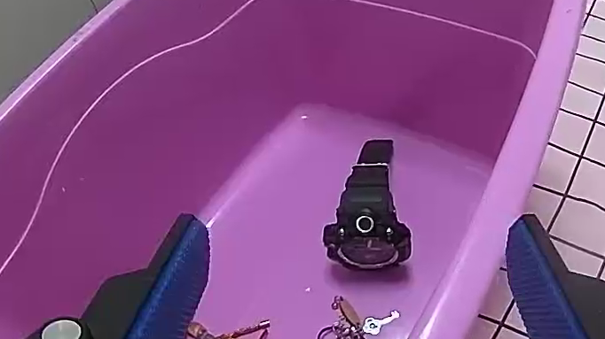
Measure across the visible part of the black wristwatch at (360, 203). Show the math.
Physical size ~ 6.8 cm
Endpoints: (353, 167), (373, 269)
Size in pixels = sqrt((373 - 353)**2 + (269 - 167)**2) = 104 px
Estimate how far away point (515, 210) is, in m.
0.179
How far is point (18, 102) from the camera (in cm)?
25.2
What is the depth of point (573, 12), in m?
0.248
